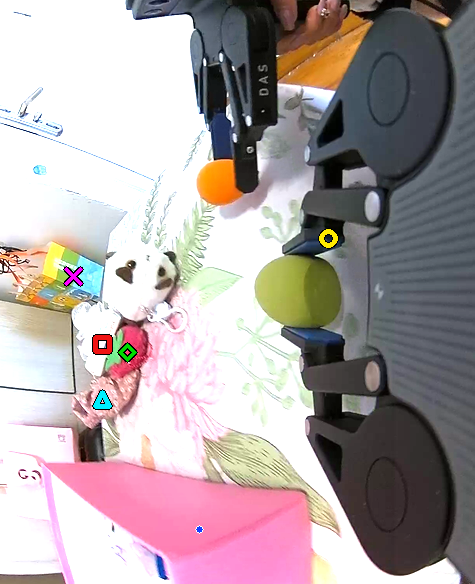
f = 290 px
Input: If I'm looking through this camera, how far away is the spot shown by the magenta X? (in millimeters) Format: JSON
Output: {"value_mm": 733}
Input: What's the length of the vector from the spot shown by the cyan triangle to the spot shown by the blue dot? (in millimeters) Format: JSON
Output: {"value_mm": 246}
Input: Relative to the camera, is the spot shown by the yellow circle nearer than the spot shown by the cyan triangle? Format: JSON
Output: {"value": true}
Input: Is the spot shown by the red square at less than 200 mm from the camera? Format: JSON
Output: {"value": false}
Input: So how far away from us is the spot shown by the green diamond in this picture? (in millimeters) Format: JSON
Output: {"value_mm": 306}
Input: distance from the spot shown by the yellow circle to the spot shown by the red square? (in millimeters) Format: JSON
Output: {"value_mm": 302}
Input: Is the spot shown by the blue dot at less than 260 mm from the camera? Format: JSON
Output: {"value": true}
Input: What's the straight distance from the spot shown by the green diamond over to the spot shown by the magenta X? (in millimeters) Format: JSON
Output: {"value_mm": 559}
